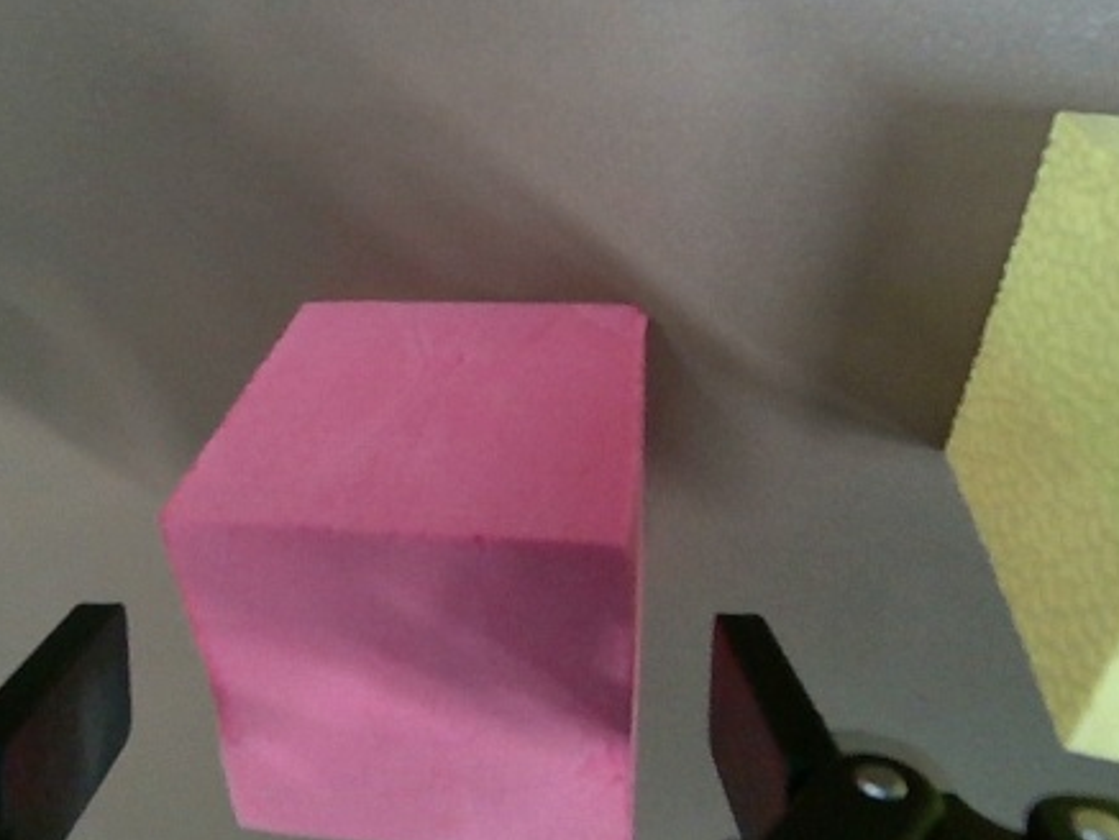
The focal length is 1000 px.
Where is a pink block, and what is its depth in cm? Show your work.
Pixel: (426, 572)
Edge pixels: (178, 579), (639, 591)
Span in the image = sqrt((639 - 178)^2 + (591 - 579)^2) = 461 px
True span ≈ 5.8 cm
Depth = focal length * true span / span in the image = 1000 * 5.8 / 461 = 12.6 cm
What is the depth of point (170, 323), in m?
0.181
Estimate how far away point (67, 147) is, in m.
0.169
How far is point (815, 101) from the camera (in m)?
0.143
